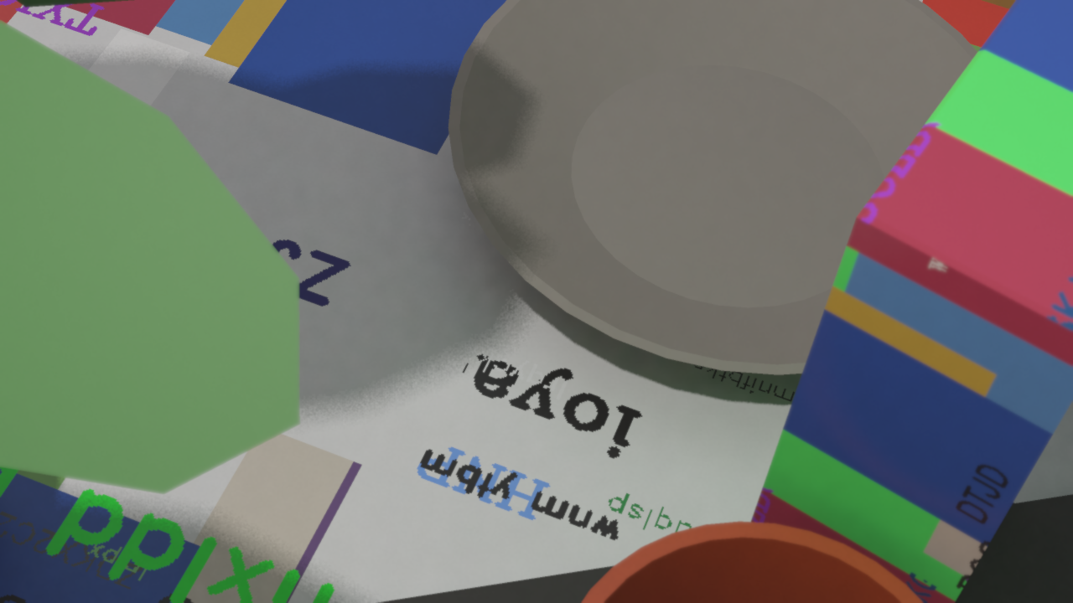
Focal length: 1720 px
the plate located at 692,157 distance from lens (inches): 19
the surface at 552,183 distance from lens (inches): 18
the surface at 694,20 distance from lens (inches): 20
the surface at 784,410 distance from lens (inches): 17
the surface at 551,440 distance from lens (inches): 17
the surface at 733,515 distance from lens (inches): 16
the surface at 1049,326 camera range (inches): 9
